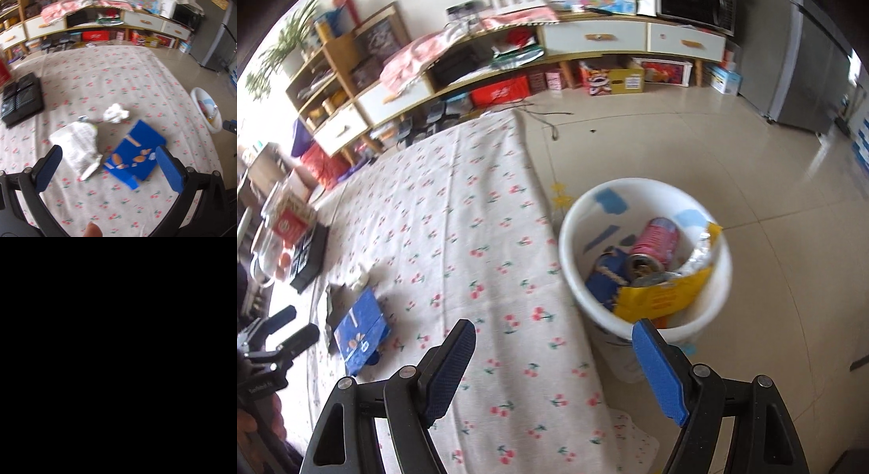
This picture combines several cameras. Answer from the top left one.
From the camera, how far is the white tissue ball at pixel (116, 115) (cm)? Number only.
=> 19.8
Say the depth of the blue snack box at pixel (135, 155). Measure in cm. Number only.
=> 16.8
is the crumpled white wrapper at pixel (80, 144) behind the cherry-print table at pixel (113, 91) depth-wise
=> No.
Which is farther out, point (81, 43) or the black box at pixel (22, 98)?
=> point (81, 43)
How far is point (138, 203) from me, looking through this camera (cm)? Number only.
=> 14.6
